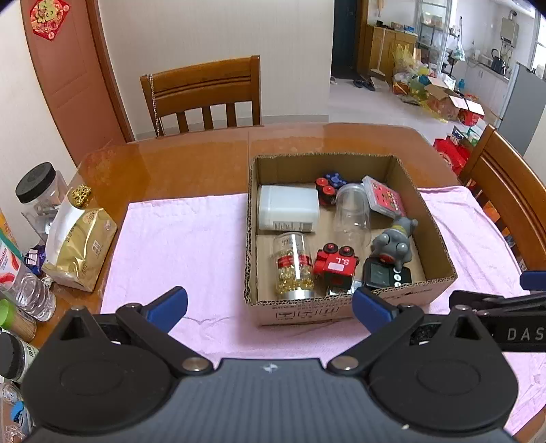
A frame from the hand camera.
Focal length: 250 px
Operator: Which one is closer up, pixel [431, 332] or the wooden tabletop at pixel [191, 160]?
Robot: Pixel [431, 332].
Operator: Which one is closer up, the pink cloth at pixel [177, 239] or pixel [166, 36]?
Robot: The pink cloth at pixel [177, 239].
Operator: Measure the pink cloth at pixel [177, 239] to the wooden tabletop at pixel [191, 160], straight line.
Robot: About 20.8 cm.
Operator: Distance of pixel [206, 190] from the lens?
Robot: I'd say 44.5 cm.
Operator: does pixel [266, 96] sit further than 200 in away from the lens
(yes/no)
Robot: No.
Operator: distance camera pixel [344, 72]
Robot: Estimated at 308.9 cm.
